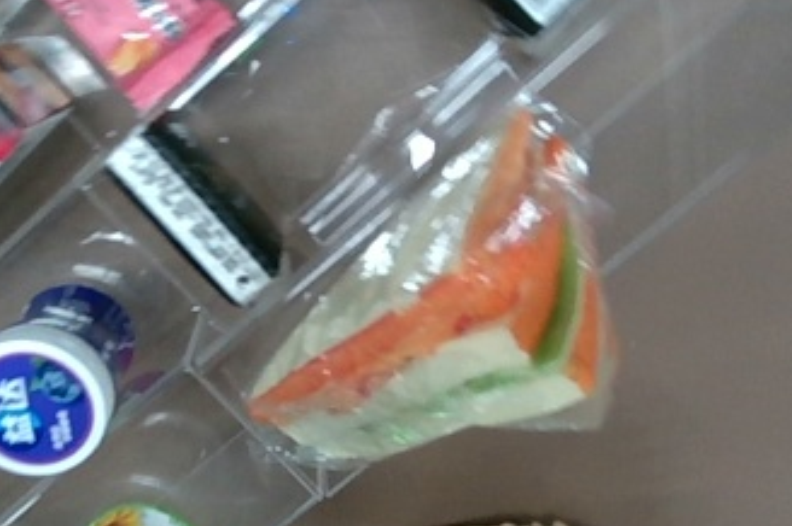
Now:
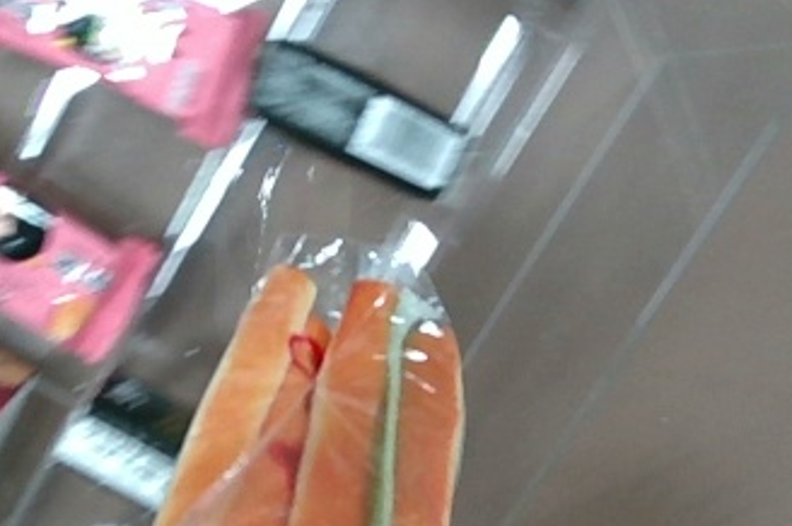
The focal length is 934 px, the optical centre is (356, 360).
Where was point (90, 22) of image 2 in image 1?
out of view
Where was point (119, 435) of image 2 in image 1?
[163, 165]
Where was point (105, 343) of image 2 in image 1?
[157, 93]
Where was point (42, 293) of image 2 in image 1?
[113, 20]
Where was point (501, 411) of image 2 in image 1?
hidden
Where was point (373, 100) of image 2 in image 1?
out of view
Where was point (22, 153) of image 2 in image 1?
out of view
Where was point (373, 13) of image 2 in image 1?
out of view
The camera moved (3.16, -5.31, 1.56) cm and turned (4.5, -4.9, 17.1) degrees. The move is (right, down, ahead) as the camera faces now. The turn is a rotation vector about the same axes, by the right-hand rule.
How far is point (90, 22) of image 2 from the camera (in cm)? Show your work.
Match in image 1: out of view, so can't triangulate
Estimated depth ≈ 37.0 cm
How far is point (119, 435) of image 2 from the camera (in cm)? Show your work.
Match in image 1: (163, 165)
Lens distortion: small
Without the rotation = (163, 165) rotated by (-4.5, 4.9, -17.1) degrees = (209, 294)
Parallax in y = 294 - 435 = -141 px
Pixels from centre = 294 - 360 = -66 px
Depth = (focal length × move down - pixels from centre × move ahead) / parallax = (934 × (-5.31) - (-66) × 1.56) / (-141) = (-4959.54 - (-102.96)) / (-141) = -4856.58 / (-141) = 34.4 cm
